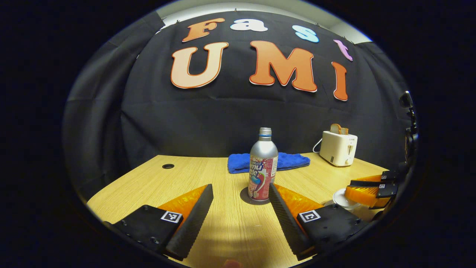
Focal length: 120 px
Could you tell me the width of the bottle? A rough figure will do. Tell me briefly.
I'd estimate 60mm.
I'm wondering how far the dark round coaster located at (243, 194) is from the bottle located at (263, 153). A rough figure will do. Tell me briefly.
Straight line: 159mm.
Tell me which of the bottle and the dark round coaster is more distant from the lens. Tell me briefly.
Probably the dark round coaster.
